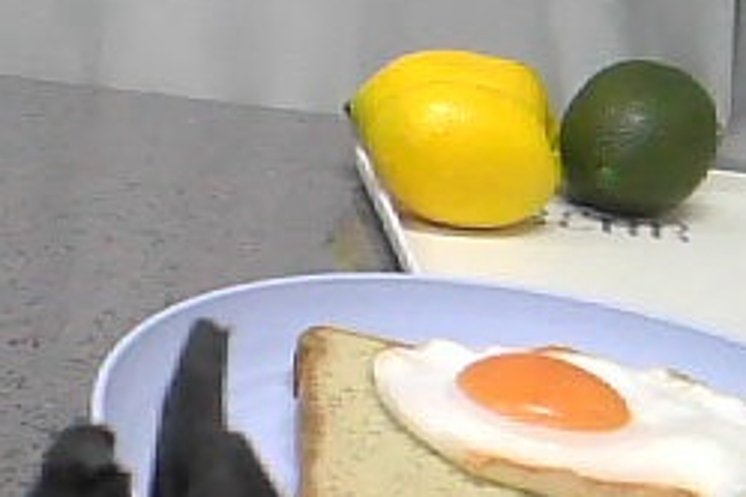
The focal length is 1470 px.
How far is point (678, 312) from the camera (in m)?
0.533
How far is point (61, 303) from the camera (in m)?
0.479
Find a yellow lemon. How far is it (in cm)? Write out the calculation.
Pixel: (459, 148)
Opposite edges: (370, 152), (555, 152)
Span in pixels = 555 − 370 = 185 px
Actual span ≈ 7.4 cm
Distance from the camera = focal length × actual span ÷ span in pixels = 1470 × 7.4 ÷ 185 = 58.8 cm
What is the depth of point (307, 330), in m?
0.408
